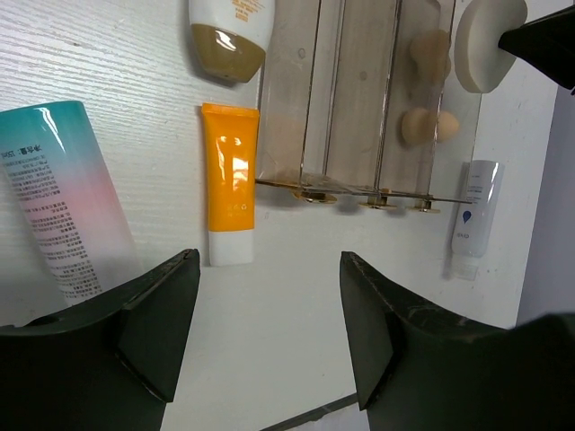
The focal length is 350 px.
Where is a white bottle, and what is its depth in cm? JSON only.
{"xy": [472, 233], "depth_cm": 46.4}
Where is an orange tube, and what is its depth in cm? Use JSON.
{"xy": [230, 125], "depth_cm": 25.1}
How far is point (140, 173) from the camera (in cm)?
22.9
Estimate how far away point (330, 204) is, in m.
0.339
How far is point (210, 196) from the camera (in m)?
0.251
